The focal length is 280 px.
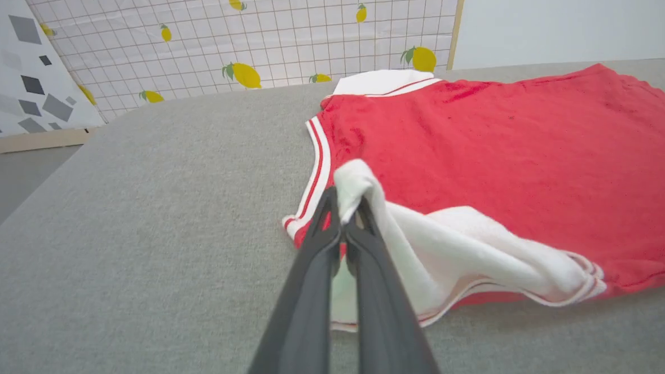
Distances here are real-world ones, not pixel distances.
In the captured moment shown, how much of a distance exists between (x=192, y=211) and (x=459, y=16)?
3.121ft

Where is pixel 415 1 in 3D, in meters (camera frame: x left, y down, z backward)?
(-0.247, -0.554, -0.791)

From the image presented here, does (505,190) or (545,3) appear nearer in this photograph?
(505,190)

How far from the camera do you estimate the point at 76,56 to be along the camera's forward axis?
845 mm

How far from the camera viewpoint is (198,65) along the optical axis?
2.923ft

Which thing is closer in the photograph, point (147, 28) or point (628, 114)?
point (628, 114)

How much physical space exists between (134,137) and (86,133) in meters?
1.007

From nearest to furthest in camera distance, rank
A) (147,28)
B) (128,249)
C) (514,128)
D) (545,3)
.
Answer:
(128,249)
(514,128)
(147,28)
(545,3)

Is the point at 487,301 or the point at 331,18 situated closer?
the point at 487,301

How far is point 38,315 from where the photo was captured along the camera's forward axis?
18.4 centimetres

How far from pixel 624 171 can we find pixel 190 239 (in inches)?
14.72

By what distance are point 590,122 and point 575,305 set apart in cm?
22.6

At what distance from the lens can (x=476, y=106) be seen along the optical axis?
0.327m

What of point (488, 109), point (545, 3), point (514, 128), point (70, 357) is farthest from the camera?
point (545, 3)

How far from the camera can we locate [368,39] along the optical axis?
860mm

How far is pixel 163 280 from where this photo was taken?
0.196m

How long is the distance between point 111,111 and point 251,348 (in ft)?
3.921

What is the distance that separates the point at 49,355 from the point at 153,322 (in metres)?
0.066

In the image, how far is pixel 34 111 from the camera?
97.5 centimetres

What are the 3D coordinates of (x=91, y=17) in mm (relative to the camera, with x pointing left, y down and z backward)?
(731, -513, -769)

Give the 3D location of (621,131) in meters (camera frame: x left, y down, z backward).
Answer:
(-0.299, -0.057, -0.272)

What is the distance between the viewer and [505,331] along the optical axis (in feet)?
0.540

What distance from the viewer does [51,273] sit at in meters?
0.208
